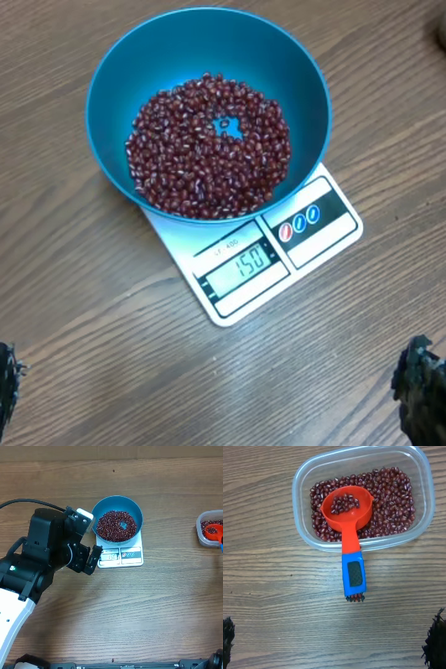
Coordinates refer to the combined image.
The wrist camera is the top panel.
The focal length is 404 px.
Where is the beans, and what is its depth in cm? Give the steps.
Location: (209, 147)
Edges: (127, 145), (290, 145)
Size in the image = 290 − 127 = 163 px
Actual size ≈ 13.3 cm
Depth = focal length × actual size ÷ size in the image = 404 × 13.3 ÷ 163 = 33.0 cm
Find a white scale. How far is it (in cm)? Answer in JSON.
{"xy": [321, 223], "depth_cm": 34.1}
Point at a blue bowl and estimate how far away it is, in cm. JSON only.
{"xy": [301, 76], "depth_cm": 30.1}
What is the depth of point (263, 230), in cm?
33.6
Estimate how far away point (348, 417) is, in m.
0.316
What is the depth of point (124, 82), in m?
0.309
